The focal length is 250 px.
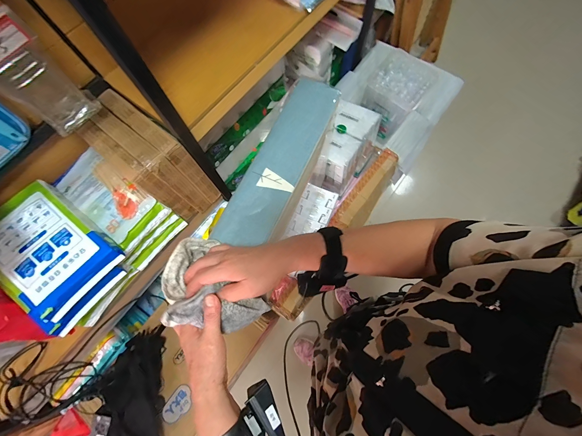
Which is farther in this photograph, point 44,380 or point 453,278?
point 44,380

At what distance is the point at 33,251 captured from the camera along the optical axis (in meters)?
0.601

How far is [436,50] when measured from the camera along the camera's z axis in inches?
69.02

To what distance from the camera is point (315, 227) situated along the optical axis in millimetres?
786

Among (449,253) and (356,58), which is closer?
(449,253)

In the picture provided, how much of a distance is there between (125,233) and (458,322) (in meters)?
0.750

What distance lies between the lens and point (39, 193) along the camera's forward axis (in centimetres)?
64.7

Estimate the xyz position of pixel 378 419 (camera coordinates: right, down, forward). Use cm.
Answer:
(7.1, 16.3, 20.5)

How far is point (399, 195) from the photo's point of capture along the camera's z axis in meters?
2.486

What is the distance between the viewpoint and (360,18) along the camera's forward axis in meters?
1.059

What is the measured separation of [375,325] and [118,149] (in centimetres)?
66.1

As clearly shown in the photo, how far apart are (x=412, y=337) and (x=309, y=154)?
326 mm

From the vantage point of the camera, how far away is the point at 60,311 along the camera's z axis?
59.2 centimetres

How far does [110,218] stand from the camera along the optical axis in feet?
2.242

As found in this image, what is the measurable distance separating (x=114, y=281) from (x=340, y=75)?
4.417 feet

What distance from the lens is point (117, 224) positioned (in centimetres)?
68.0

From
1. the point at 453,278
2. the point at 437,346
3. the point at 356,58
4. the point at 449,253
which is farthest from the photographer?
the point at 356,58

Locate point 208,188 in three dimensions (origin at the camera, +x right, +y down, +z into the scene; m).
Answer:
(-0.260, -0.091, 0.797)

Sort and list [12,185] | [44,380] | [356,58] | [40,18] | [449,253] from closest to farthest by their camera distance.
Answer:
1. [449,253]
2. [40,18]
3. [12,185]
4. [44,380]
5. [356,58]

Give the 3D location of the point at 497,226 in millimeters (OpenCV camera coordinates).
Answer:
(219, 9, 270)

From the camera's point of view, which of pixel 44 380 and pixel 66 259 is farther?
pixel 44 380

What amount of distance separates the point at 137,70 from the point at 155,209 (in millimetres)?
376

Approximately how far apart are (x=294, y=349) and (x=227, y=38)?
1282mm
